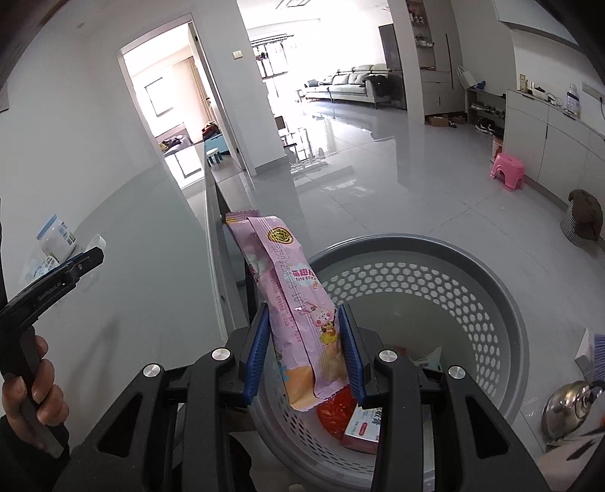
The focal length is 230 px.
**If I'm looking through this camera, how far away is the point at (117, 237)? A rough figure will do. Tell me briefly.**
The camera is separated from the point at (117, 237) by 43 centimetres.

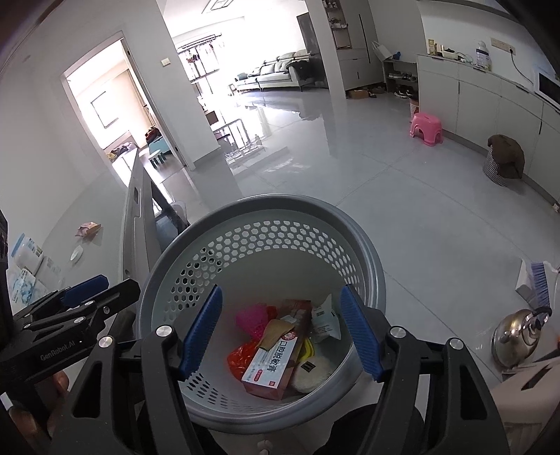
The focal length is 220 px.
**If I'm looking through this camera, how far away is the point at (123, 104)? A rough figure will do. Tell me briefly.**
The camera is separated from the point at (123, 104) by 359 centimetres.

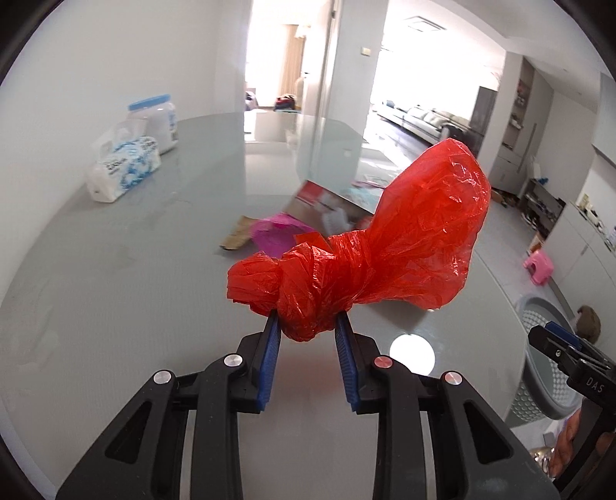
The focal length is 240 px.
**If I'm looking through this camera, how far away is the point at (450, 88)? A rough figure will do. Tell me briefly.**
The camera is separated from the point at (450, 88) by 346 centimetres.

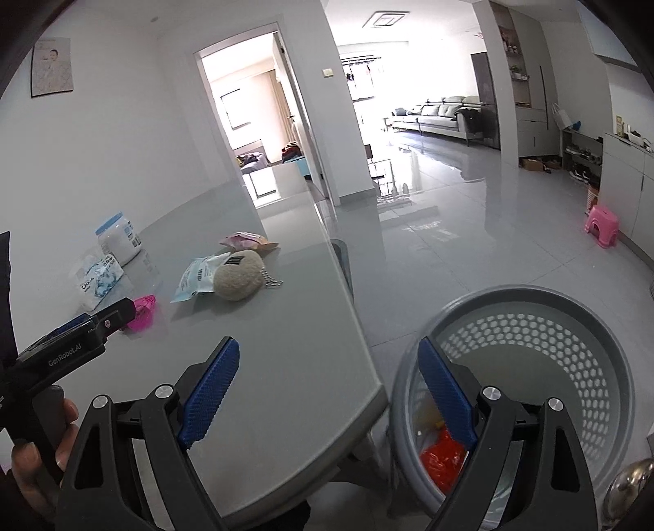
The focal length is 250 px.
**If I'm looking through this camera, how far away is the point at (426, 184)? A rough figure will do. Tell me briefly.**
The camera is separated from the point at (426, 184) by 240 centimetres.

